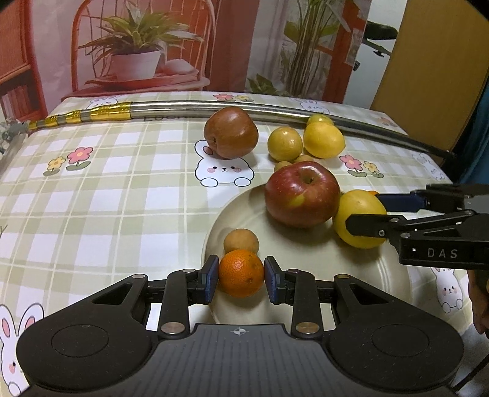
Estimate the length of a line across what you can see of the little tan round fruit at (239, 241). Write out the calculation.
Actual size ≈ 2.7 cm
Opposite edges: (223, 241), (258, 241)
Size in pixels = 258 - 223 = 35 px
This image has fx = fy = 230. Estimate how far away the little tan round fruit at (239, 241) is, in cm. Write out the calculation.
Distance = focal length × actual size / size in pixels = 230 × 2.7 / 35 = 17.7 cm
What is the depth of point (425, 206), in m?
0.168
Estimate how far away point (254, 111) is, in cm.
35.8
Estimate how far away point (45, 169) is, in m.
0.235
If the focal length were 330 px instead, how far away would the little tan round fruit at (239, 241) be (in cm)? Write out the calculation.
Distance = focal length × actual size / size in pixels = 330 × 2.7 / 35 = 25.5 cm
